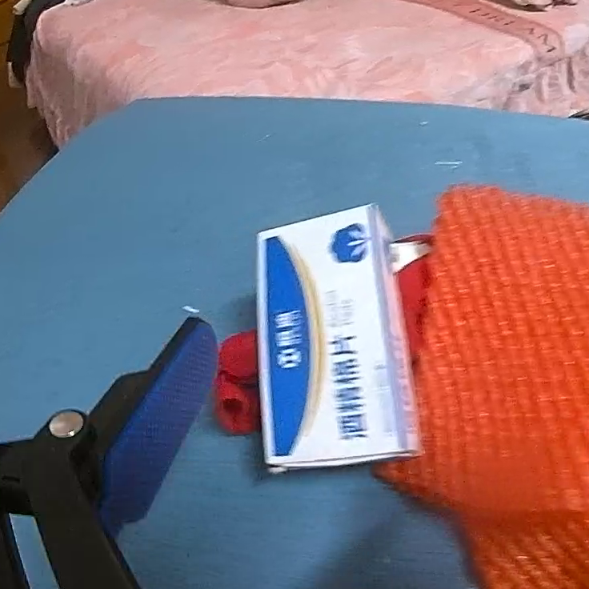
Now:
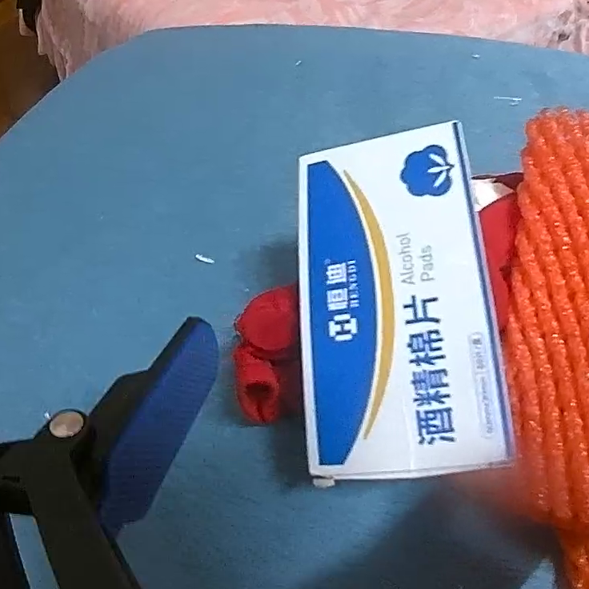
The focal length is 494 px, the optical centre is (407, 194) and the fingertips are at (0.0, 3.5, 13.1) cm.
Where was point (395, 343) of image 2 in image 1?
[324, 369]
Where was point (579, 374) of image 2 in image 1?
[475, 394]
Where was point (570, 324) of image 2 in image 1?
[468, 356]
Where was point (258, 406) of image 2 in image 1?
[233, 418]
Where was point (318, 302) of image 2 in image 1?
[272, 341]
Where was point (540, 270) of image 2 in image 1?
[444, 314]
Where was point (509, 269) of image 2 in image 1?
[421, 314]
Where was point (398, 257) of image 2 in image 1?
[327, 307]
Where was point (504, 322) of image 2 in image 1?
[416, 354]
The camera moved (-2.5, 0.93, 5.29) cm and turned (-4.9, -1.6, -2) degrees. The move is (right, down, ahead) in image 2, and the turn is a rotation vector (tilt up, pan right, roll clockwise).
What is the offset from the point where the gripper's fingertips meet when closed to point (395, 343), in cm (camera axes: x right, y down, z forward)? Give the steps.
Same point in image 1: (324, 369)
Lens distortion: too large to triangulate
Depth by eye: about 13.0 cm
Right of the camera: about -0.3 cm
Down from the camera: about 4.1 cm
Offset = (right, down, depth) - fingertips = (-0.3, 4.1, 13.0) - (0.0, 3.5, 13.1) = (-0.3, 0.6, -0.1) cm
Between the fingers? yes
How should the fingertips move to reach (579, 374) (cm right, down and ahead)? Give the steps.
Same point in image 1: (475, 394)
Lens distortion: too large to triangulate
Depth by eye: about 14.1 cm
Right of the camera: about 5.4 cm
Down from the camera: about 5.7 cm
Offset = (right, down, depth) - fingertips = (5.4, 5.7, 14.1) - (0.0, 3.5, 13.1) = (5.4, 2.2, 1.0) cm
Between the fingers? no
